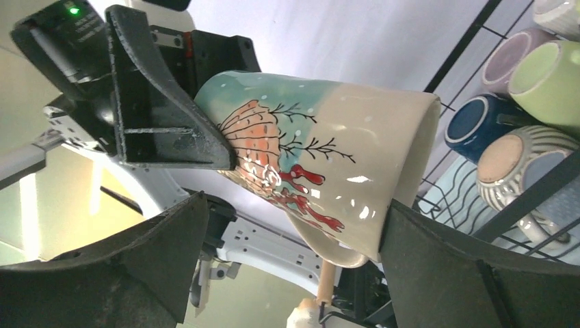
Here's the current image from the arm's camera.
[request] fingertips—the cup seen at x=544, y=81 distance (centimetres)? A rough figure will do.
[reply] 28
[request] How far left/right must the TCP travel to sit in line with the mug seen at x=331, y=139 (centimetres)? A rough figure will do.
[reply] right: 2
[request] Looking down the gripper's axis, how far ahead of the tips is the mug seen at x=331, y=139 (centimetres)? A rough figure will do.
[reply] 1
